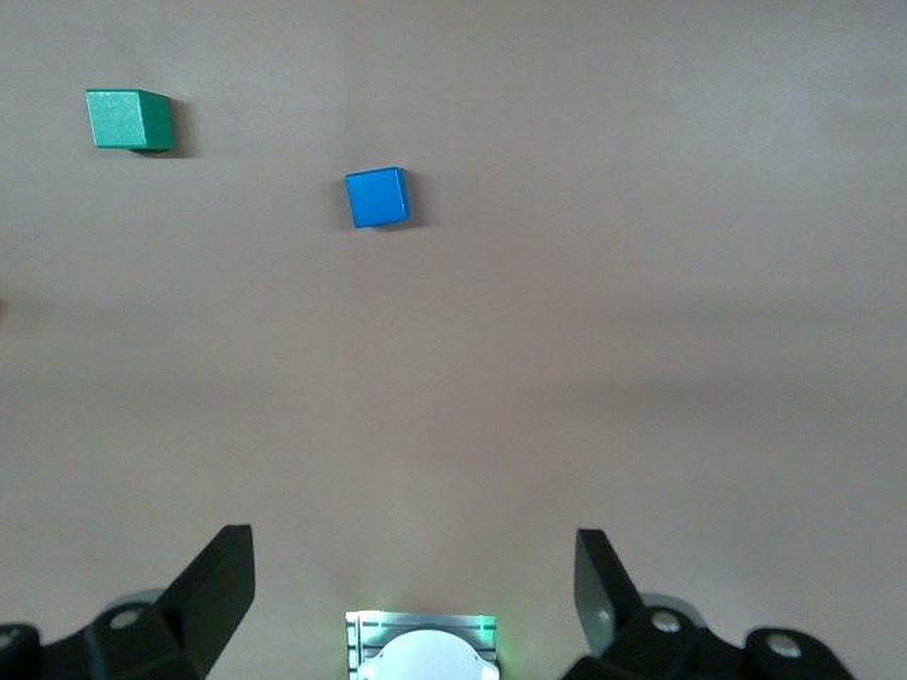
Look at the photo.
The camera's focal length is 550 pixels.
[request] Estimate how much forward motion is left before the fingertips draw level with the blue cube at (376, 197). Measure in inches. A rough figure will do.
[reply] Roughly 15 inches
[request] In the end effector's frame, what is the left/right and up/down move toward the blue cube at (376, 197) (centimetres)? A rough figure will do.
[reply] 6 centimetres to the left / 15 centimetres up
